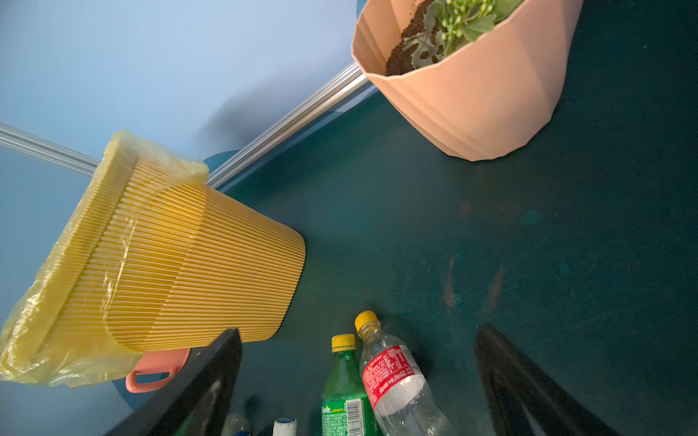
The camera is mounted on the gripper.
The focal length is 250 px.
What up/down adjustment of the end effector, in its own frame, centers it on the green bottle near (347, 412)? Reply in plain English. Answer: The up/down move of the end effector in its own frame that lines it up with the green bottle near (347, 412) is 0.217 m down.
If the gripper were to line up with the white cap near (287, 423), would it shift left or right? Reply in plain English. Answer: To line up with the white cap near (287, 423), the gripper must shift left.
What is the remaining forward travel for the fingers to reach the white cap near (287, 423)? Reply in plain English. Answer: In the gripper's forward direction, the gap from the tips to the white cap near (287, 423) measures 0.101 m.
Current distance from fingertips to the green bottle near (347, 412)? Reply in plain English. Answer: The gap from the gripper tips to the green bottle near (347, 412) is around 0.230 m.
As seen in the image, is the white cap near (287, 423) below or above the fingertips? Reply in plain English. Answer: The white cap near (287, 423) appears below the fingertips in the image.
